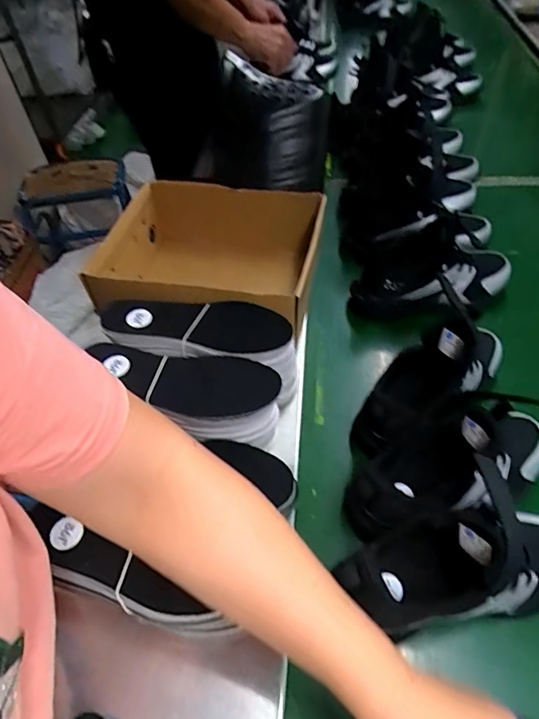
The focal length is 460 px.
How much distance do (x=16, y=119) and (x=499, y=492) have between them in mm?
1723

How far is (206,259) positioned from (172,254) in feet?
0.196

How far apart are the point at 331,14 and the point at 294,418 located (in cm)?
138.6

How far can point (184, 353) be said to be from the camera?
48.1 centimetres

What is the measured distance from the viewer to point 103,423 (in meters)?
0.245

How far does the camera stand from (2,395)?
0.206 meters

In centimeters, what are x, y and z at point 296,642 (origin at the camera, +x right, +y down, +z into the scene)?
(1.5, 16.1, 26.3)

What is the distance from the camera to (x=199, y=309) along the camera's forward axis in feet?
1.701

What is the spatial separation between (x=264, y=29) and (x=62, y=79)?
1881 mm

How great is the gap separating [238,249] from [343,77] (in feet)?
1.947

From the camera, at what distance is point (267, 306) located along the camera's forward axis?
1.669 ft

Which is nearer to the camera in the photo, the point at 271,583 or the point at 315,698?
the point at 271,583

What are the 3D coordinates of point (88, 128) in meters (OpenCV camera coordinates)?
(-0.935, -1.189, 2.379)

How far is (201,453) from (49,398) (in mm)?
104

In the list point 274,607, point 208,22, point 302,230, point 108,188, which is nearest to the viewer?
point 274,607

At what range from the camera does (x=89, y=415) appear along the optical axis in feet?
0.785

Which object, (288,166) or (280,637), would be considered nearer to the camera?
(280,637)

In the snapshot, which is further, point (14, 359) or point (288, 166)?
point (288, 166)

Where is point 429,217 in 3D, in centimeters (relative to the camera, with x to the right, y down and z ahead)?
(22.6, -20.0, 65.0)

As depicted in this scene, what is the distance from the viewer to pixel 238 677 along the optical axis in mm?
453

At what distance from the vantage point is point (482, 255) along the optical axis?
0.639 meters

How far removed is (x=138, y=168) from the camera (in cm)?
163.6

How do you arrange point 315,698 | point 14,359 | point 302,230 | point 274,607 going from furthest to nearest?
1. point 302,230
2. point 315,698
3. point 274,607
4. point 14,359
